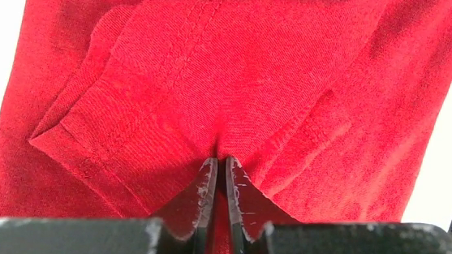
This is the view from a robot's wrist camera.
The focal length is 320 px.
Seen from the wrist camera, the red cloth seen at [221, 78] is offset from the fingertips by 0.1 cm right.
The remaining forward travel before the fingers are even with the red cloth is 2.3 cm.
